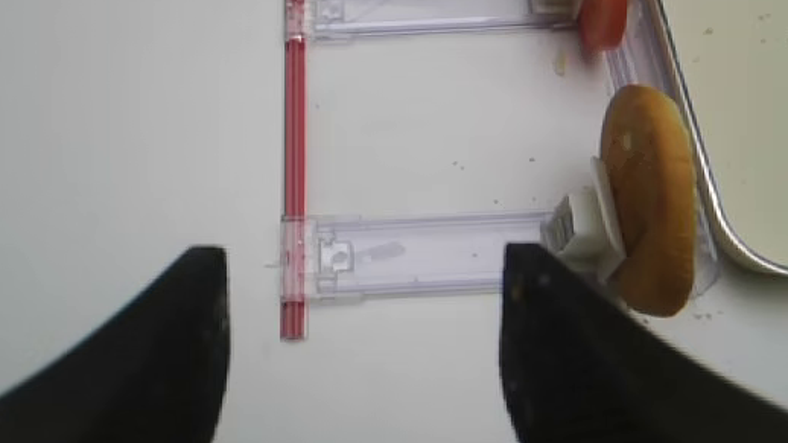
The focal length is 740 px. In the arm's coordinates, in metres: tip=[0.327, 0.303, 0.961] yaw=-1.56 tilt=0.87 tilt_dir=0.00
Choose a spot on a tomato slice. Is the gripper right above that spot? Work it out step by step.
Tomato slice: pixel (604, 8)
Going straight down, the gripper lands at: (354, 434)
Gap right in the image ≈ 0.116 m
Gap up in the image ≈ 0.175 m
Image right, in the arm's axes = (cos(yaw), sin(yaw)) = (cos(-1.56), sin(-1.56)) = (0.011, -1.000)
Image up, in the arm's axes = (-sin(yaw), cos(yaw)) = (1.000, 0.011)
Move = gap right × image right + gap up × image up = 0.116 × (0.011, -1.000) + 0.175 × (1.000, 0.011) = (0.176, -0.114) m
Goal = tip + move = (0.327, 0.303) + (0.176, -0.114) = (0.503, 0.189) m
Distance to move = √(0.176² + (-0.114)²) = 0.210 m
Lined up (within 0.02 m)? 0.210 ≥ 0.02, so no
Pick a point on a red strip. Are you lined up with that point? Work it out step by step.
Red strip: pixel (292, 285)
Going straight down, the gripper lands at: (354, 434)
Gap right in the image ≈ -0.027 m
Gap up in the image ≈ 0.061 m
Image right, in the arm's axes = (cos(yaw), sin(yaw)) = (cos(-1.56), sin(-1.56)) = (0.011, -1.000)
Image up, in the arm's axes = (-sin(yaw), cos(yaw)) = (1.000, 0.011)
Move = gap right × image right + gap up × image up = -0.027 × (0.011, -1.000) + 0.061 × (1.000, 0.011) = (0.061, 0.028) m
Goal = tip + move = (0.327, 0.303) + (0.061, 0.028) = (0.388, 0.331) m
Distance to move = √(0.061² + 0.028²) = 0.067 m
Lined up (within 0.02 m)? 0.067 ≥ 0.02, so no
